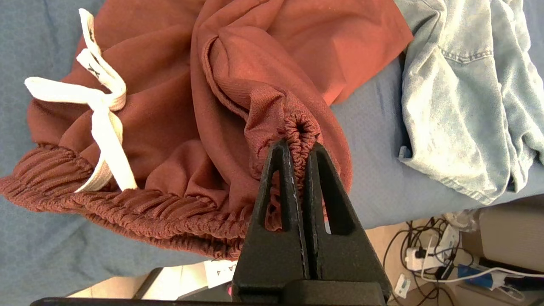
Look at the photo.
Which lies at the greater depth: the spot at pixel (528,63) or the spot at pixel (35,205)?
Ranking the spot at pixel (528,63) and the spot at pixel (35,205) by depth, the farther comes out as the spot at pixel (528,63).
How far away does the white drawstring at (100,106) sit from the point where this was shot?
The white drawstring at (100,106) appears at a camera distance of 0.171 m.
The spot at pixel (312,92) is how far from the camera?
From where the picture was taken, the spot at pixel (312,92) is about 0.180 m away.
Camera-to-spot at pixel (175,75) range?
The depth of the spot at pixel (175,75) is 0.218 m.
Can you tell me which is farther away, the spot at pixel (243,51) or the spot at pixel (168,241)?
Of the two, the spot at pixel (243,51) and the spot at pixel (168,241), the farther is the spot at pixel (243,51).
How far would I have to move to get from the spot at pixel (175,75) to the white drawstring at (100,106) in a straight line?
The distance of the spot at pixel (175,75) from the white drawstring at (100,106) is about 0.065 m.
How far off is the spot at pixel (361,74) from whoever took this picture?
Seen from the camera, the spot at pixel (361,74) lies at a depth of 0.303 m.
